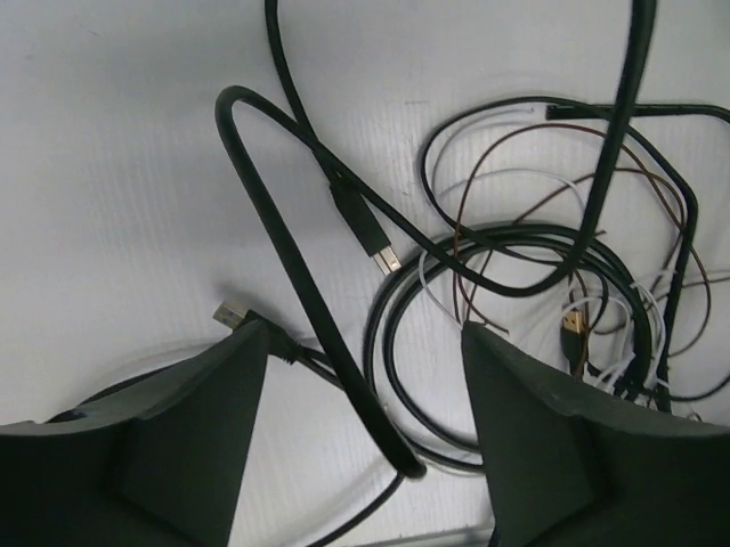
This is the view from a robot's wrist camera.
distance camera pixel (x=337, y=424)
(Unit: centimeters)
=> 26.3 cm
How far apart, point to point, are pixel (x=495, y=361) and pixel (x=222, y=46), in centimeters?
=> 18.0 cm
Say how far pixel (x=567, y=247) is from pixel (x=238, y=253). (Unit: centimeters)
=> 17.3 cm
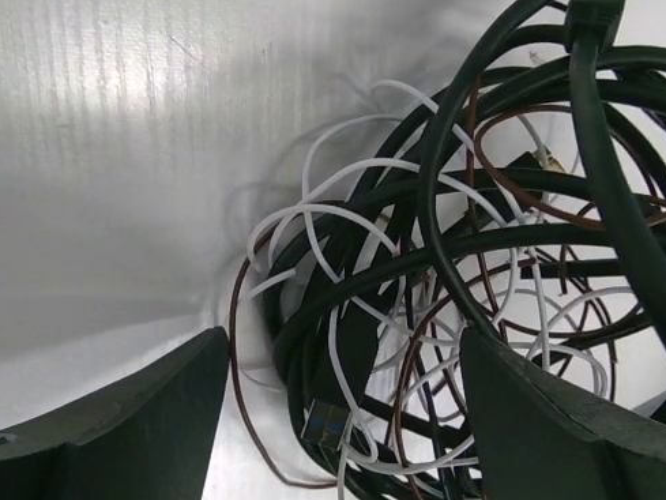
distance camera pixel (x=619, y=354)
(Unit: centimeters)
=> 32.8 cm
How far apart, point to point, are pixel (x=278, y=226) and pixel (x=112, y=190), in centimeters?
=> 4.6 cm
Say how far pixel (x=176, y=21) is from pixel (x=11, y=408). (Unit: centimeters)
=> 10.6 cm
